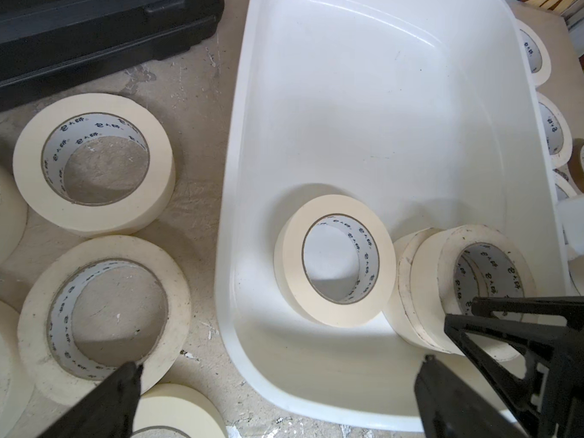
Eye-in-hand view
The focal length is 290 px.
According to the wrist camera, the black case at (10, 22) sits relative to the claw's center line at 0.112 m up.
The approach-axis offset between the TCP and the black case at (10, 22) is 0.186 m.
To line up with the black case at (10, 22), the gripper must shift left.
